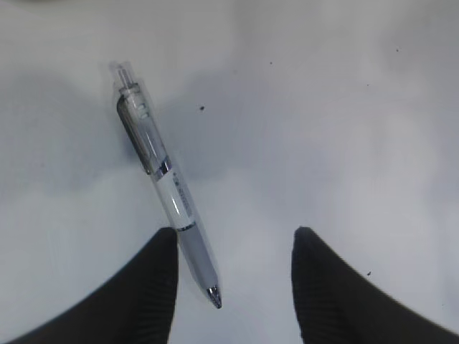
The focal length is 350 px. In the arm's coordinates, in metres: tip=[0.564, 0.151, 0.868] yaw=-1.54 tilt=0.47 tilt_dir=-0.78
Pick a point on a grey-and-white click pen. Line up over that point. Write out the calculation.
Grey-and-white click pen: at (168, 190)
Going straight down, the gripper lands at: (184, 209)
Gap right in the picture ≈ -0.009 m
Gap up in the picture ≈ 0.011 m
Picture right, in the arm's axes = (cos(yaw), sin(yaw)) = (cos(-1.54), sin(-1.54)) = (0.031, -1.000)
Picture up, in the arm's axes = (-sin(yaw), cos(yaw)) = (1.000, 0.031)
Move = gap right * picture right + gap up * picture up = -0.009 * (0.031, -1.000) + 0.011 * (1.000, 0.031) = (0.011, 0.009) m
Goal = tip + move = (0.564, 0.151) + (0.011, 0.009) = (0.575, 0.160) m
Distance to move = sqrt(0.011^2 + 0.009^2) = 0.014 m
Lined up before the move (within 0.02 m)? 0.014 < 0.02, so yes
